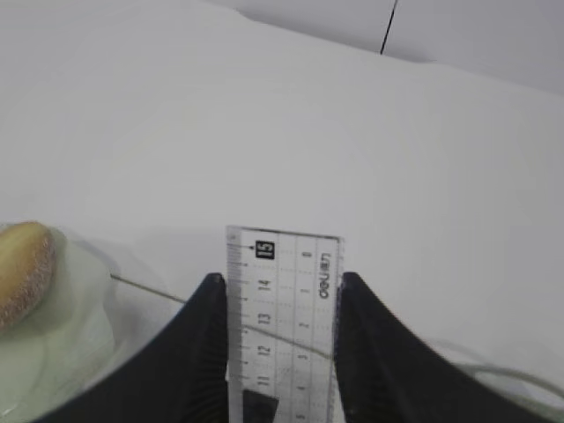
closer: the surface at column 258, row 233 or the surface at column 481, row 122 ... The surface at column 258, row 233
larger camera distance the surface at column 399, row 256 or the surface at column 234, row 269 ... The surface at column 399, row 256
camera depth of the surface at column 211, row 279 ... 11.1 cm
